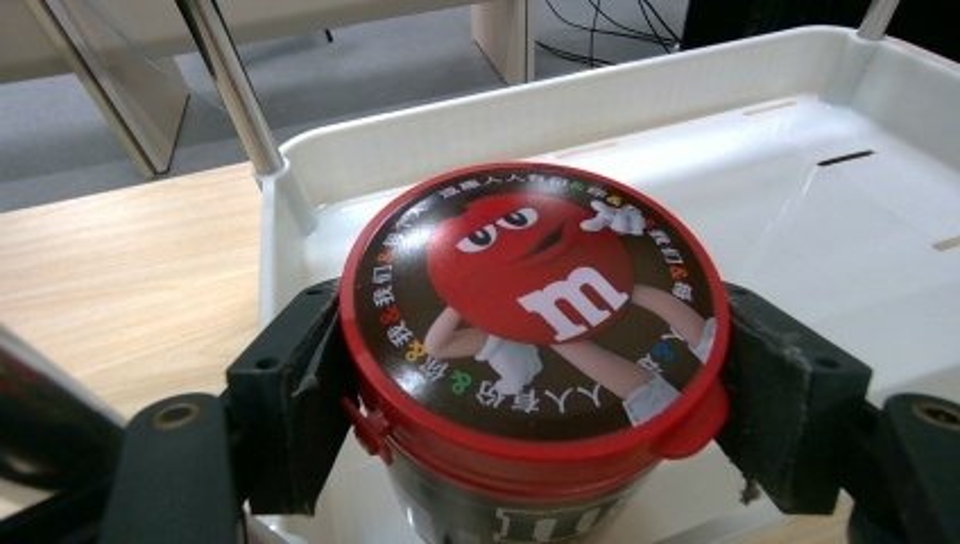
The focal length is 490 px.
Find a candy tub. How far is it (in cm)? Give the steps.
Pixel: (533, 329)
Opposite edges: (352, 352), (725, 352)
Size in the image = 725 - 352 = 373 px
True size ≈ 5.7 cm
Distance from the camera = focal length * true size / size in the image = 490 * 5.7 / 373 = 7.5 cm
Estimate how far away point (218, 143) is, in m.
1.575
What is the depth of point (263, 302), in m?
0.152
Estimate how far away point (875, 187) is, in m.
0.231
